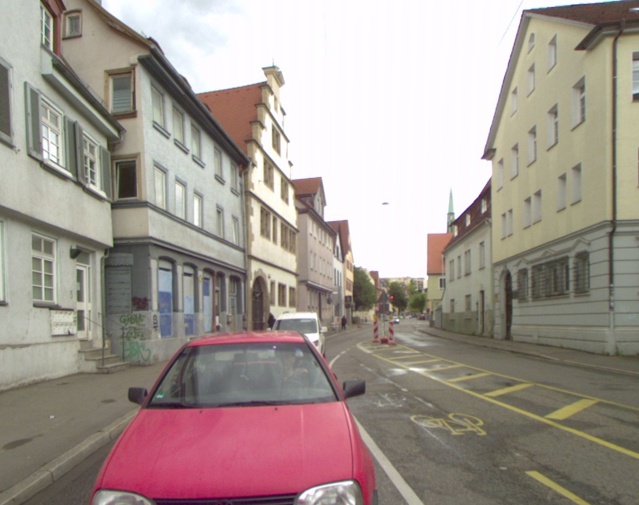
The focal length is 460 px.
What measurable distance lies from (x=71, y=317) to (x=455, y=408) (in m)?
9.30

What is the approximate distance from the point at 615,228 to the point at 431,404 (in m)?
11.7

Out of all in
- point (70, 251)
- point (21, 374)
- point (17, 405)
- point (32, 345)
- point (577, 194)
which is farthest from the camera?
point (577, 194)

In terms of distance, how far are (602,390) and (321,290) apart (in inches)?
1329

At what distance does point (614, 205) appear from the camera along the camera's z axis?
1637 cm

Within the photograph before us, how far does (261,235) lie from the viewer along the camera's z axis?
86.1 ft

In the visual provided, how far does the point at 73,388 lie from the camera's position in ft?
31.8

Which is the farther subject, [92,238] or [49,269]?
[92,238]

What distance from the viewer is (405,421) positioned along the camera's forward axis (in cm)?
701

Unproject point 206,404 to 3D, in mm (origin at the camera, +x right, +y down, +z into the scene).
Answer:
(-1092, 1452, 4182)

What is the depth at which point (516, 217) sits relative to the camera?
24.7m

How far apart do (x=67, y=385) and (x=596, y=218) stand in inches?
688

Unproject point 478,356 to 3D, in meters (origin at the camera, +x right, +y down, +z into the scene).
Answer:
(6.22, 4.17, 18.26)

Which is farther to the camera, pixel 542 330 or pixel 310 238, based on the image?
pixel 310 238

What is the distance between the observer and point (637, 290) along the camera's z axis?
636 inches

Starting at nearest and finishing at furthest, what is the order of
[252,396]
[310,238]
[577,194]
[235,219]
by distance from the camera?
[252,396] < [577,194] < [235,219] < [310,238]

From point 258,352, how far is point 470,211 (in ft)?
113

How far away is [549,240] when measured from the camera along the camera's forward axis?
20.7 metres

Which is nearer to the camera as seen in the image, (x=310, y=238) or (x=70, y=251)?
(x=70, y=251)

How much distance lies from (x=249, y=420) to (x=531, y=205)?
23165 millimetres

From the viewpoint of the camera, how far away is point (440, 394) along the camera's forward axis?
9555mm

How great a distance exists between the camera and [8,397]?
8348 millimetres

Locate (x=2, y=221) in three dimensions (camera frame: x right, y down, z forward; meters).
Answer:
(-6.29, -0.60, 8.97)
